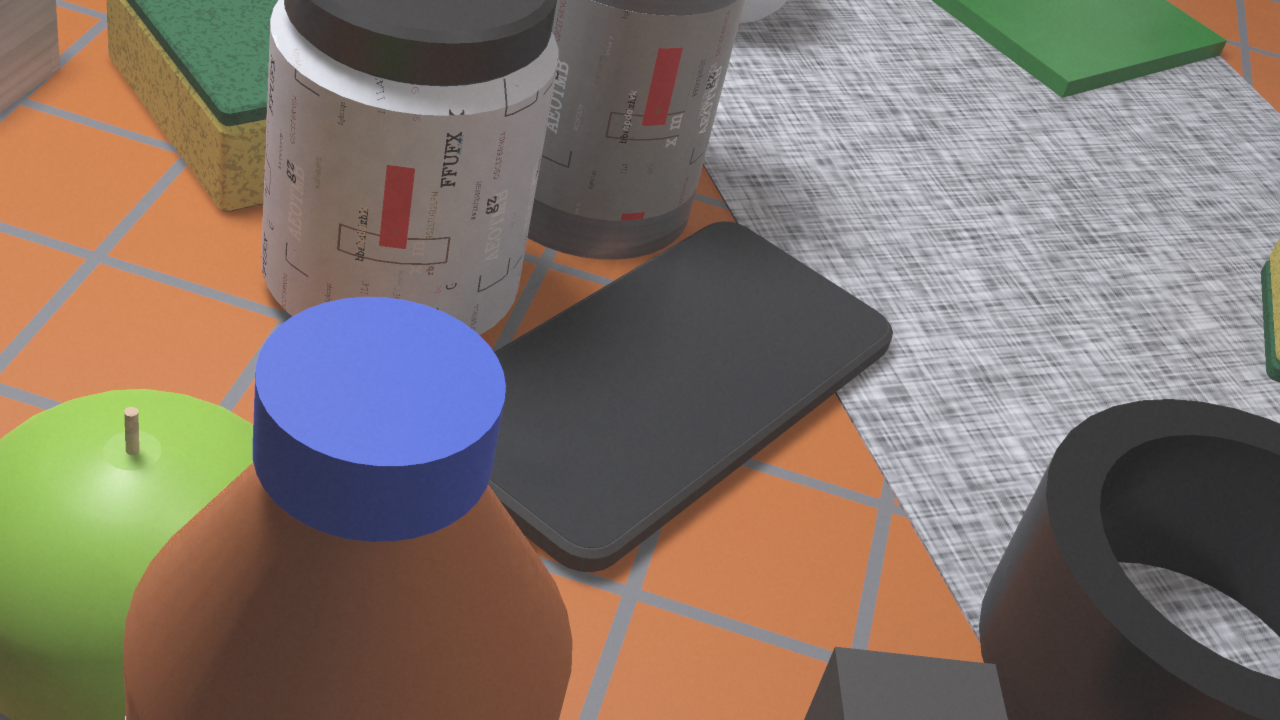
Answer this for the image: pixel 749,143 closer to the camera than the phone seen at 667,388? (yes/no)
no
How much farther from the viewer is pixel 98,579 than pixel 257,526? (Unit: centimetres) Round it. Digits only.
9
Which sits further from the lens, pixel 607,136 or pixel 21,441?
pixel 607,136
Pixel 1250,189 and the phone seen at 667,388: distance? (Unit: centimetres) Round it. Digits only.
28
